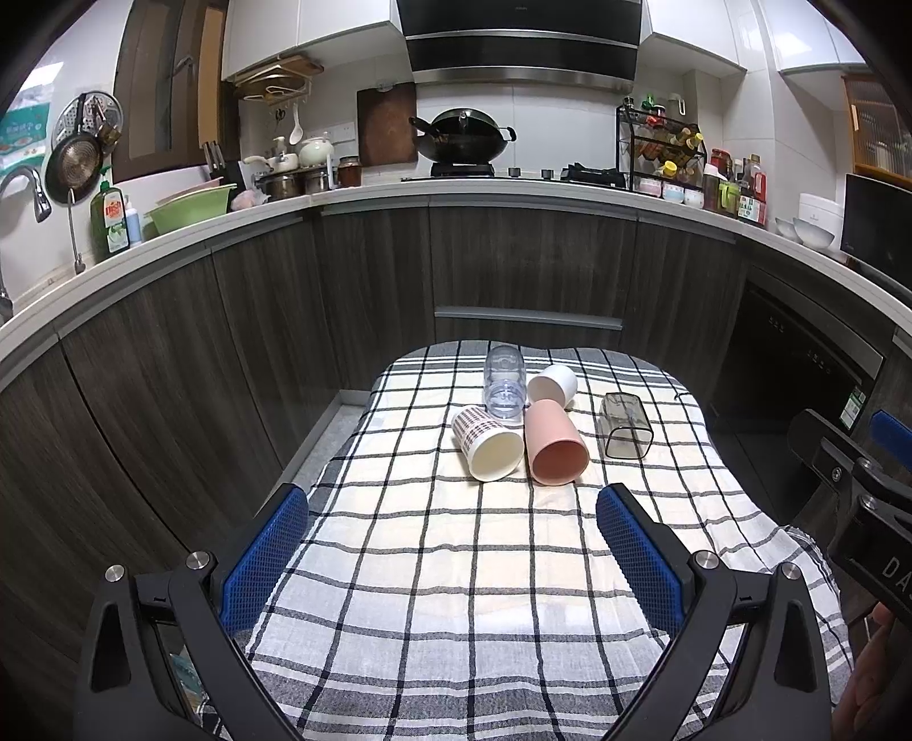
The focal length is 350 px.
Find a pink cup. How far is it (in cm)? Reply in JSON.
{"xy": [553, 442], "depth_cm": 38.8}
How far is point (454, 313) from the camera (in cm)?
107.0
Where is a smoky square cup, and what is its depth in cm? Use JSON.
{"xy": [625, 425], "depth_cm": 43.2}
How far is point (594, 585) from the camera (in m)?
0.297
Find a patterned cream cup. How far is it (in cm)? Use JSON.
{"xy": [488, 442], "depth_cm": 41.0}
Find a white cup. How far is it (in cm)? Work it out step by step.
Position in the image: (552, 385)
Endpoints: (529, 381), (577, 389)
Size in the image = sqrt((577 - 529)^2 + (389 - 381)^2) = 49 px
True size ≈ 7.6 cm
Distance = focal length * true size / size in the image = 350 * 7.6 / 49 = 54.3 cm
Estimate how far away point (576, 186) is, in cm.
77.7
